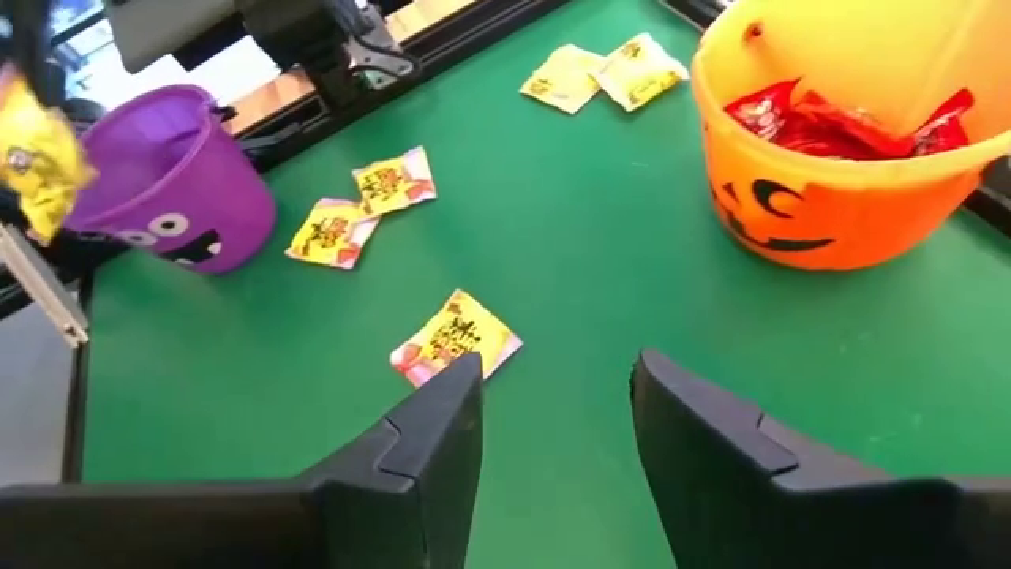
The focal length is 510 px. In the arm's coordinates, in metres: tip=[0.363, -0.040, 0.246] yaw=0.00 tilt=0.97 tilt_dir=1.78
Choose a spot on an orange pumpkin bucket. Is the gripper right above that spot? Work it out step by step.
Orange pumpkin bucket: pixel (819, 212)
Spot straight below the gripper: (646, 532)
Offset right in the picture ≈ 0.123 m
Offset up in the picture ≈ 0.149 m
Picture right, in the arm's axes = (cos(yaw), sin(yaw)) = (cos(0.00), sin(0.00)) = (1.000, 0.000)
Picture up, in the arm's axes = (-sin(yaw), cos(yaw)) = (0.000, 1.000)
Move = offset right × picture right + offset up × picture up = 0.123 × (1.000, 0.000) + 0.149 × (0.000, 1.000) = (0.123, 0.149) m
New position = tip + move = (0.363, -0.040) + (0.123, 0.149) = (0.486, 0.109) m
Length of the move = √(0.123² + 0.149²) = 0.193 m
Lined up (within 0.02 m)? 0.193 ≥ 0.02, so no
